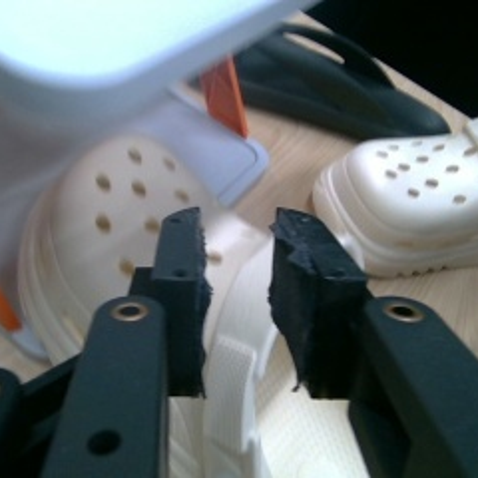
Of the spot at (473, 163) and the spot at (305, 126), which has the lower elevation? the spot at (305, 126)
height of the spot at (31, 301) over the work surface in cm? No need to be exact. 3 centimeters
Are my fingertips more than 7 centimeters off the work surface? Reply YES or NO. YES
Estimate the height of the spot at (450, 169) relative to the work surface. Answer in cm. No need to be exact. 7 centimeters
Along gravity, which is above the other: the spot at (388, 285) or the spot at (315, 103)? the spot at (315, 103)
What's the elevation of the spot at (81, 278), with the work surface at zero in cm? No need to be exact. 6 centimeters
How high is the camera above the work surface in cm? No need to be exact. 23 centimeters
